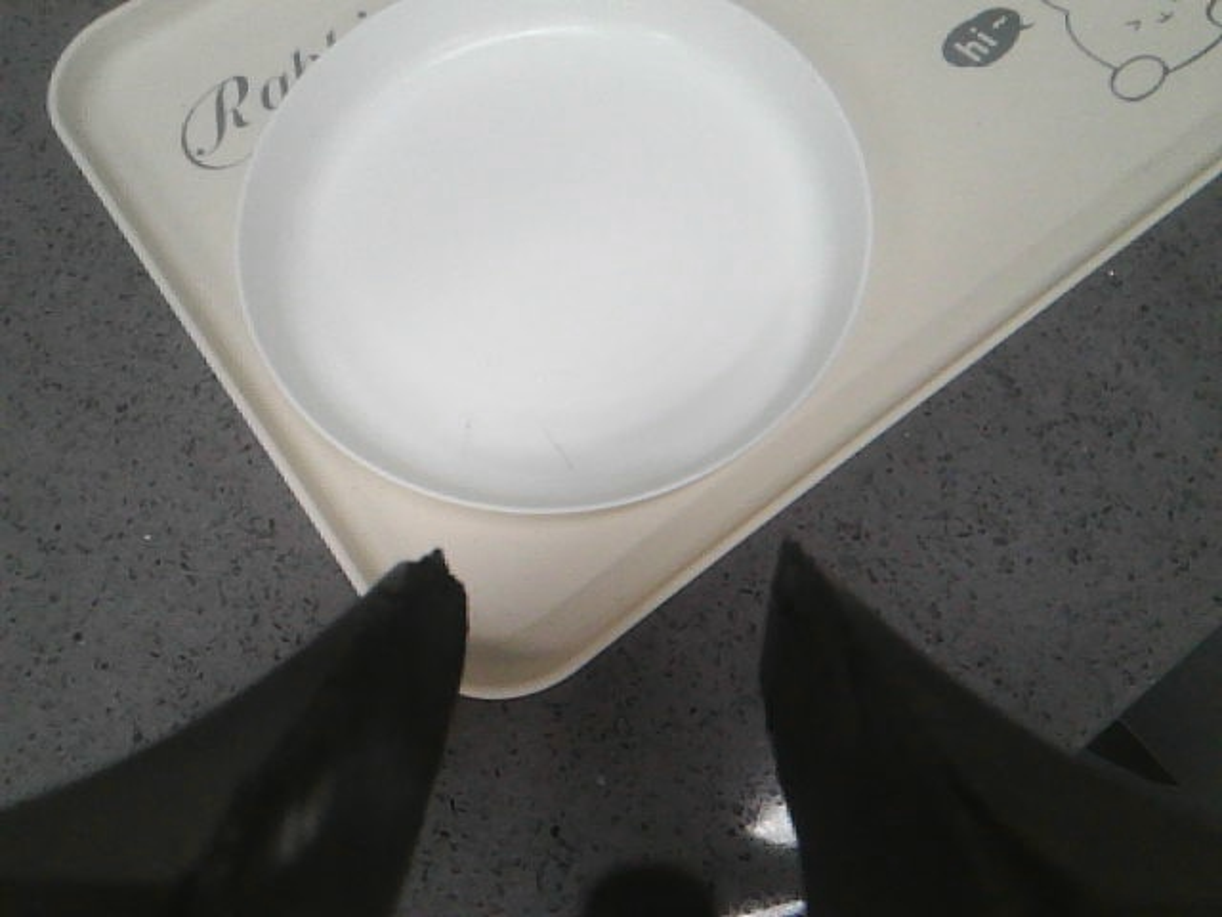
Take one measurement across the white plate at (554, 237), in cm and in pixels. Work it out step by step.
Physical span ≈ 18.2 cm
Edge pixels: (239, 255), (865, 255)
Span in pixels = 865 - 239 = 626 px
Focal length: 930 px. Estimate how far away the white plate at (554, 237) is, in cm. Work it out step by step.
Depth = focal length × physical span / span in pixels = 930 × 18.2 / 626 = 27.0 cm
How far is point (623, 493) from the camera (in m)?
0.253
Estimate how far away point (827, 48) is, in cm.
31.4
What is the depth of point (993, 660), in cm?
24.4
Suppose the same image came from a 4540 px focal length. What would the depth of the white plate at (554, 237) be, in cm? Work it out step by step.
Depth = focal length × physical span / span in pixels = 4540 × 18.2 / 626 = 132.0 cm
